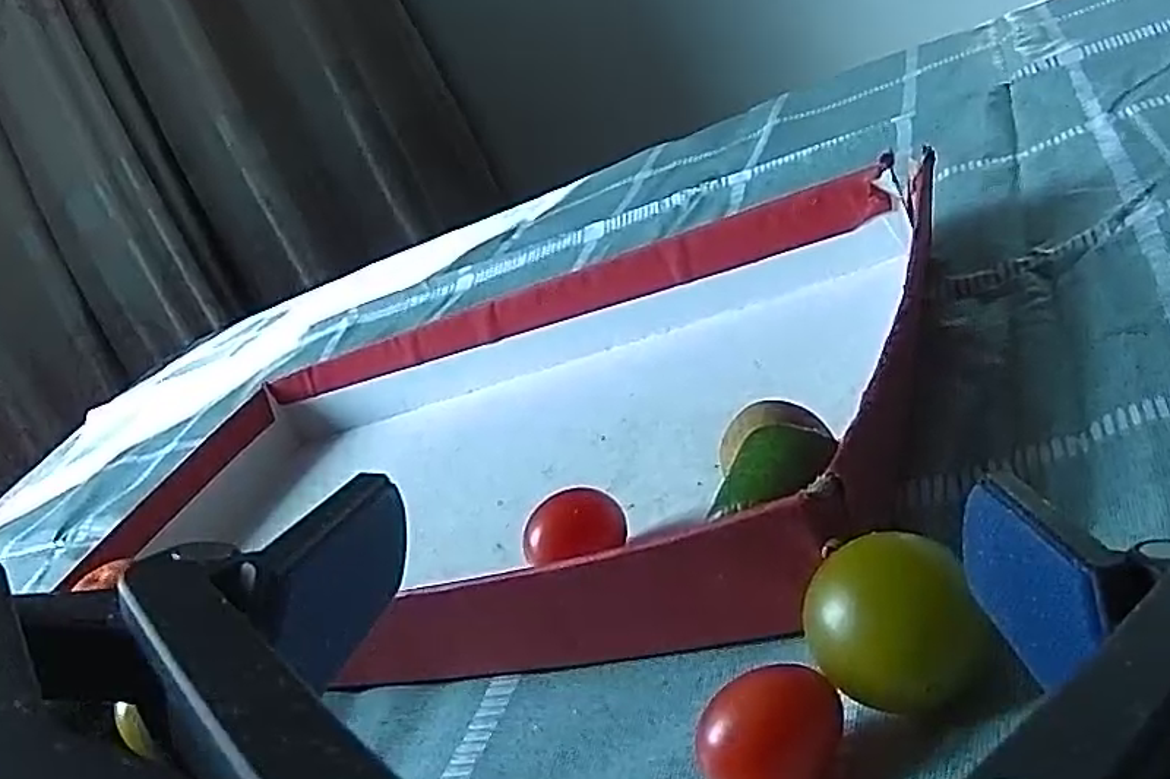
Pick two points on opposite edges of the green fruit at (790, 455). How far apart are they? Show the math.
Actual size ~ 2.6 cm
Edges: (723, 479), (834, 440)
Size in pixels = sqrt((834 - 723)**2 + (479 - 440)**2) = 118 px
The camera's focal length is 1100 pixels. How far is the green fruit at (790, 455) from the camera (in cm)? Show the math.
Distance = focal length * actual size / size in pixels = 1100 * 2.6 / 118 = 24.2 cm
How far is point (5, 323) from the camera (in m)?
1.02
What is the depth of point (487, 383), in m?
0.45
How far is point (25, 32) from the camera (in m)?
0.98
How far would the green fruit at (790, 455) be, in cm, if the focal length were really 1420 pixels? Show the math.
Distance = focal length * actual size / size in pixels = 1420 * 2.6 / 118 = 31.3 cm
